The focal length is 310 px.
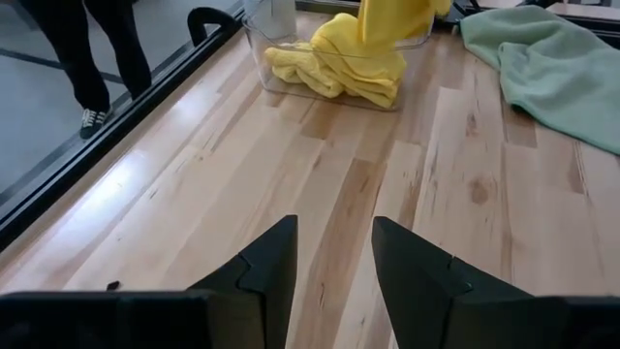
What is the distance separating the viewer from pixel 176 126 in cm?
46.1

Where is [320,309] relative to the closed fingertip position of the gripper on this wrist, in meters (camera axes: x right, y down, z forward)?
(-0.003, 0.102, 0.178)

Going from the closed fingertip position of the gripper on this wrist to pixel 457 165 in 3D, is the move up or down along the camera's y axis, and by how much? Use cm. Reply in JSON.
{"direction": "up", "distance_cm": 3.4}

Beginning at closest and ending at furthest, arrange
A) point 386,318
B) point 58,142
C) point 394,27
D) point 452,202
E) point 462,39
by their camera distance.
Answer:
point 386,318 < point 452,202 < point 394,27 < point 462,39 < point 58,142

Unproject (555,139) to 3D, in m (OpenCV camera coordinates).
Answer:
(0.326, -0.051, 0.416)

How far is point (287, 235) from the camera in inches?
3.36

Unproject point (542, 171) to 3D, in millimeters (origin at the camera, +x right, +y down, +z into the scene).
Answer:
(283, -8, 382)

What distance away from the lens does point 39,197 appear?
367mm

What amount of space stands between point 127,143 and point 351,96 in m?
0.335

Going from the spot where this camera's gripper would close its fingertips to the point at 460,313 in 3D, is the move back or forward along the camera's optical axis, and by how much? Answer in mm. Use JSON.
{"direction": "back", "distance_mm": 54}

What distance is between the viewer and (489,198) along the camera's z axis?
0.359 metres

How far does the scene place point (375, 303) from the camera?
0.289m

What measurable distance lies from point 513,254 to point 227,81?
0.474 m

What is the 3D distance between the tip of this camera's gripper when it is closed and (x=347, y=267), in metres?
0.216

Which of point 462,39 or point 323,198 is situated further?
point 462,39

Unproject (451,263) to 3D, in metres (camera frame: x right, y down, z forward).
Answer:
(0.032, 0.019, 0.071)

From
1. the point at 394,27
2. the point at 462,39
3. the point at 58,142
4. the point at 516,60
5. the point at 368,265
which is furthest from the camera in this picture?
the point at 58,142

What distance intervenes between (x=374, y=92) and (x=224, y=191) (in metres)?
0.252

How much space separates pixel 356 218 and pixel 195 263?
17.7 centimetres

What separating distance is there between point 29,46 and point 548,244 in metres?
3.536

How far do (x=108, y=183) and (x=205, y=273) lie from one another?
193 mm

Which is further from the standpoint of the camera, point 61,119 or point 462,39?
point 61,119

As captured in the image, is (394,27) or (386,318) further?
(394,27)

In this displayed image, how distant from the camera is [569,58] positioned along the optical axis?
0.496m

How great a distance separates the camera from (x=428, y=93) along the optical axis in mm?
490

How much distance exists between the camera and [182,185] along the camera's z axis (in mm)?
388

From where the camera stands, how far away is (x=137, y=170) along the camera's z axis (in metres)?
0.407
